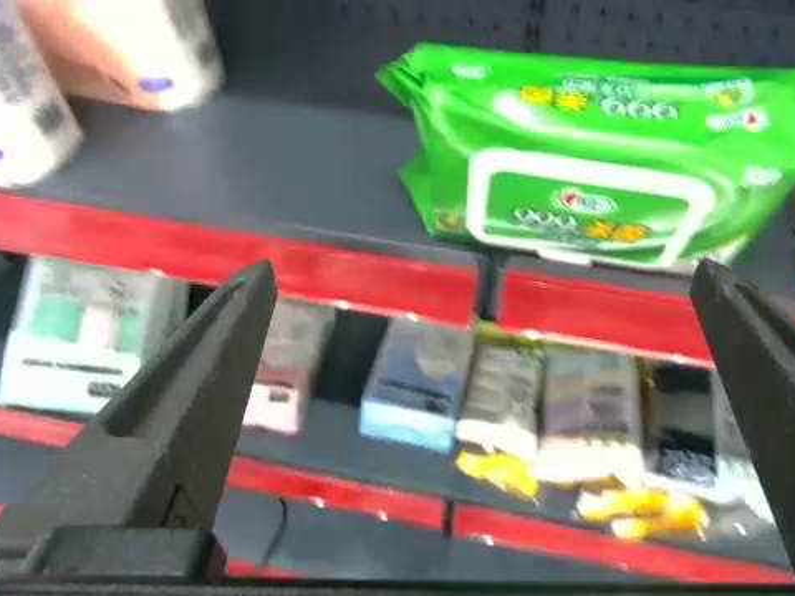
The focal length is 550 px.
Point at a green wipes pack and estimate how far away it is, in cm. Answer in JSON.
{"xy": [593, 159], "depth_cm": 25.4}
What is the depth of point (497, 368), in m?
0.71
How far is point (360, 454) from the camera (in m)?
0.67
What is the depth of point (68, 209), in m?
0.36
